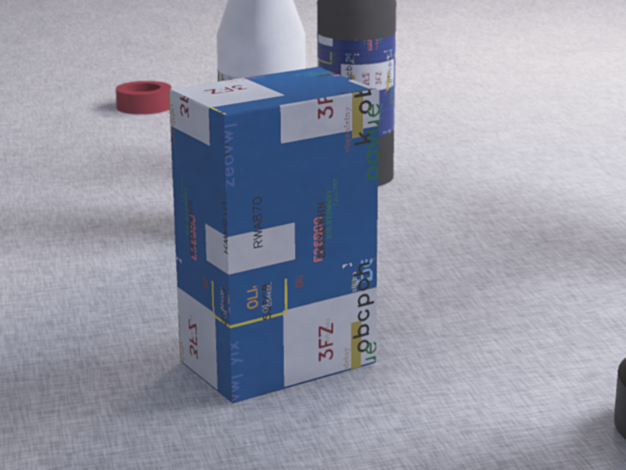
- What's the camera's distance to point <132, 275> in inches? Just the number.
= 35.8
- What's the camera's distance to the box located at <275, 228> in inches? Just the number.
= 28.3
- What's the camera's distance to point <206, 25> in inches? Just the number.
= 64.3
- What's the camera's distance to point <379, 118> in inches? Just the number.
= 41.6
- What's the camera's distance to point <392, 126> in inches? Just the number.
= 42.2
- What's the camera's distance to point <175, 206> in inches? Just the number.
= 29.6
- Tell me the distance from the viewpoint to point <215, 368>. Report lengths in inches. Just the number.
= 29.4
